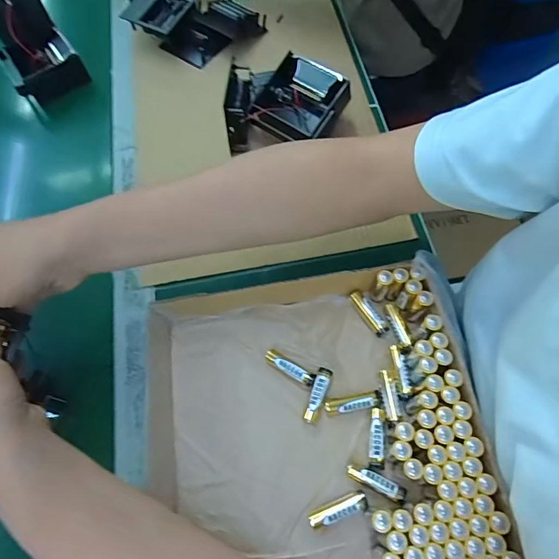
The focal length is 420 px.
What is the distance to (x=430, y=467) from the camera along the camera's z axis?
31.2 centimetres

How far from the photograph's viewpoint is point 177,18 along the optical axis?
59.4cm

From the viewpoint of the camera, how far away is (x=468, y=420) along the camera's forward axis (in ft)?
1.063

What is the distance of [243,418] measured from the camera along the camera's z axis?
378 mm

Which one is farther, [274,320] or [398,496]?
[274,320]

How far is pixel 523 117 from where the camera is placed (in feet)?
0.809

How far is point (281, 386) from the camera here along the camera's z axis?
0.388m

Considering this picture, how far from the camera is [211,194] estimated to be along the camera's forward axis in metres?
0.322

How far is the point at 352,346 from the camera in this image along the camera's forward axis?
1.318 feet

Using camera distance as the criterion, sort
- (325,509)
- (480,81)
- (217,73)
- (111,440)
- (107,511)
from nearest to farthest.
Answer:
1. (107,511)
2. (325,509)
3. (111,440)
4. (217,73)
5. (480,81)

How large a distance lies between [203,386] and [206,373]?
1.3 centimetres

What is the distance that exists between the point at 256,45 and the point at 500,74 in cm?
127.1

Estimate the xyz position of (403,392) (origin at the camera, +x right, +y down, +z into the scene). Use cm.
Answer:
(11.0, 10.0, 37.2)

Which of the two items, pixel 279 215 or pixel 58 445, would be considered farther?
pixel 279 215

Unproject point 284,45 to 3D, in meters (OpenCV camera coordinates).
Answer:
(0.007, -0.339, 0.609)

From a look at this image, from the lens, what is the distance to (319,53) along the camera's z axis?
1.958ft

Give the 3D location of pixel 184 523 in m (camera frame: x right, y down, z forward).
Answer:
(-0.065, 0.166, 0.285)

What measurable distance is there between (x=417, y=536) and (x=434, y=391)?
103 mm

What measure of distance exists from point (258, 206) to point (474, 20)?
1411 millimetres

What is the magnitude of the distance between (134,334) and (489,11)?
59.92 inches

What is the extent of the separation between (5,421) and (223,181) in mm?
218

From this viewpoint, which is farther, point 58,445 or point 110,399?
point 110,399

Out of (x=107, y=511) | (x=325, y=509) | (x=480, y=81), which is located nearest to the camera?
(x=107, y=511)
